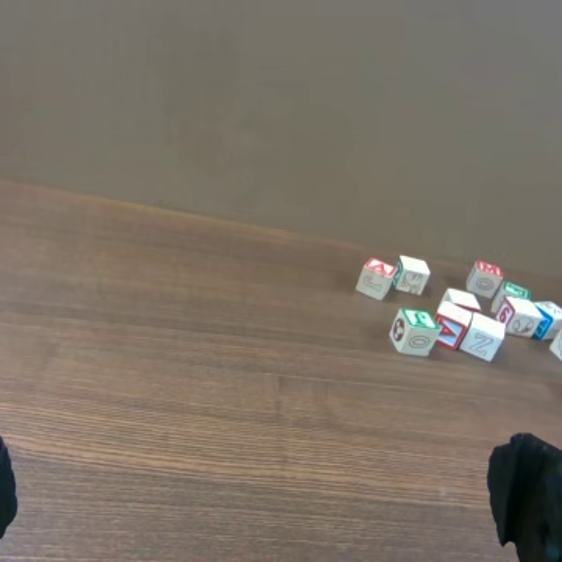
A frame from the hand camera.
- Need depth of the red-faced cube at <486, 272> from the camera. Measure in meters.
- 0.582 m.
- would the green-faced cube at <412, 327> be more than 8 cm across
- No.
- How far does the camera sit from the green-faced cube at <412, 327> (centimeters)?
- 44.0 cm.
